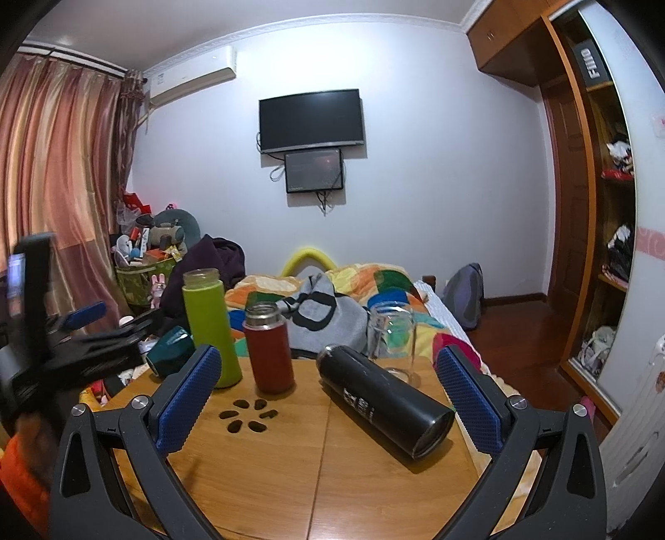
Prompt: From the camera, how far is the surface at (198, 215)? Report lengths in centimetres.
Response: 187.4 cm

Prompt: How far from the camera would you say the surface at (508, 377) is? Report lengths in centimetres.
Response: 110.7 cm

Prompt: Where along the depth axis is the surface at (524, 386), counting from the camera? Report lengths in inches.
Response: 39.3 in

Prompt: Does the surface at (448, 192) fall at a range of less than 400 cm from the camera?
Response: Yes

